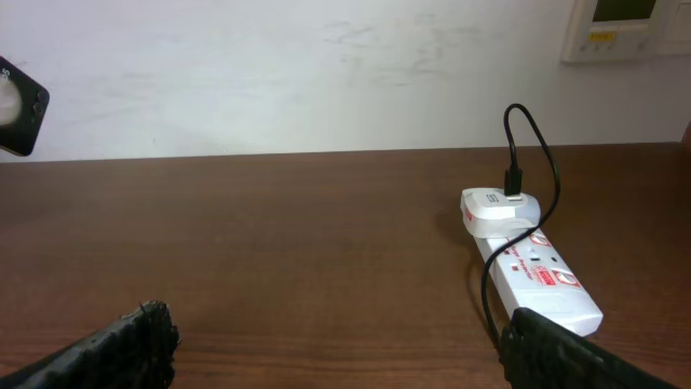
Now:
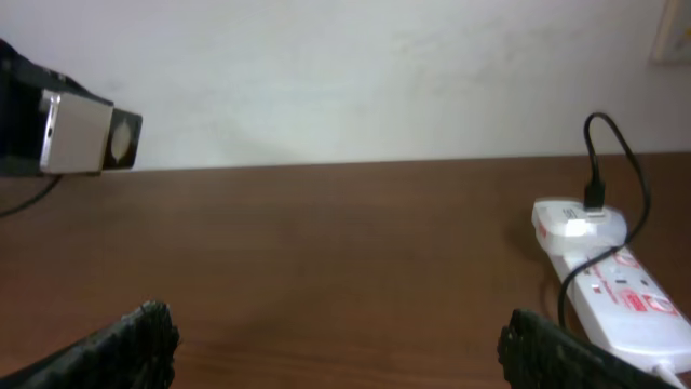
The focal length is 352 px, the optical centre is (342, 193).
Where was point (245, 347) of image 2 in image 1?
hidden
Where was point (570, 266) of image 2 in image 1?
[492, 247]
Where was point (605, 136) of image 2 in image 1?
[521, 126]
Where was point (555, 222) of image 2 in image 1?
[480, 206]
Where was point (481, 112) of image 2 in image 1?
[411, 105]
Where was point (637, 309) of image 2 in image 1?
[547, 283]
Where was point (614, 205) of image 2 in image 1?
[528, 192]
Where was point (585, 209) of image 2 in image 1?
[506, 193]
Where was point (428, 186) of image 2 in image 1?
[361, 177]
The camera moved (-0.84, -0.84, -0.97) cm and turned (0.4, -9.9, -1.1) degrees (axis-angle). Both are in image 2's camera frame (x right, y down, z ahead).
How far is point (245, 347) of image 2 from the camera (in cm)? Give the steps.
In image 1: hidden, so can't triangulate
Estimated depth: about 30.9 cm
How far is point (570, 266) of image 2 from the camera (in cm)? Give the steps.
In image 1: (492, 247)
Lens distortion: small
With the camera's turn undone = (492, 247) rotated by (-0.4, 9.9, 1.1) degrees = (569, 259)
Parallax in y = 259 - 266 = -7 px, too small to triangulate
Estimated depth: about 31.6 cm
